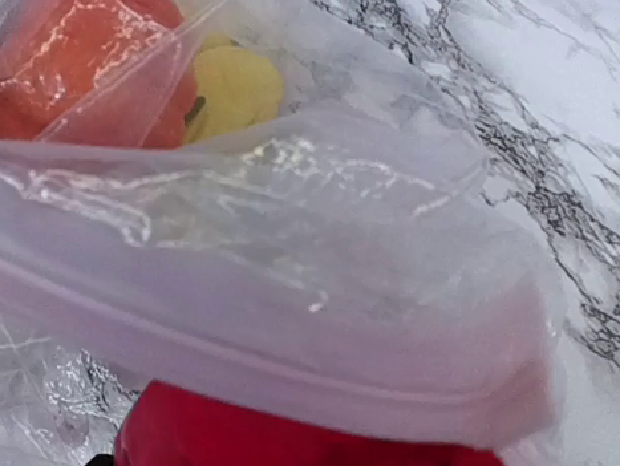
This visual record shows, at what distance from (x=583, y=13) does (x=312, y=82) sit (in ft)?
0.699

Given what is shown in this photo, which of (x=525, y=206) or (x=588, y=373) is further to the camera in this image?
(x=525, y=206)

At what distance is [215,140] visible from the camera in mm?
169

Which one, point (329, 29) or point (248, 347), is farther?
point (329, 29)

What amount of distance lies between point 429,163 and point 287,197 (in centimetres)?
6.6

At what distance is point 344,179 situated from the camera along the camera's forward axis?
179 mm

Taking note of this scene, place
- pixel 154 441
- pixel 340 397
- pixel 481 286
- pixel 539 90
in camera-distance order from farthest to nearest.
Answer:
pixel 539 90 > pixel 481 286 > pixel 340 397 > pixel 154 441

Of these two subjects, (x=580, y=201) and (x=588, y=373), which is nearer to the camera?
(x=588, y=373)

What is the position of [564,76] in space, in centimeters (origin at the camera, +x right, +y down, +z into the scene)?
(14.7, -9.0, 22.6)

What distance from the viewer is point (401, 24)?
0.776ft

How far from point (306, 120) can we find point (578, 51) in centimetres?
18.8

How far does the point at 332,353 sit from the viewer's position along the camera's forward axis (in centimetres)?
15.3

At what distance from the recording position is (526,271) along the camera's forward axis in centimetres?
17.3

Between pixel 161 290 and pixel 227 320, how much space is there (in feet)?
0.084

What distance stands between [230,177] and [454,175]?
0.310 ft

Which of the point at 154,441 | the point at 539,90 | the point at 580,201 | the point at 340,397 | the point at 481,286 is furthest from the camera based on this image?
the point at 539,90

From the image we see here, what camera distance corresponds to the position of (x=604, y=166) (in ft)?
0.652

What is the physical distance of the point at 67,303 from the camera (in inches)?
6.02

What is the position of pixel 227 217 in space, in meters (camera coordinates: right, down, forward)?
(-0.029, -0.006, 0.162)

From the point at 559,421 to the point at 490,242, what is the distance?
3.02 inches

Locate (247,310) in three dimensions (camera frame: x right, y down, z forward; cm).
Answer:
(-2.2, 2.7, 15.7)

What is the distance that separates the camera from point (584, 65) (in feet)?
0.759

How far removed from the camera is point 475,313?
0.531 ft
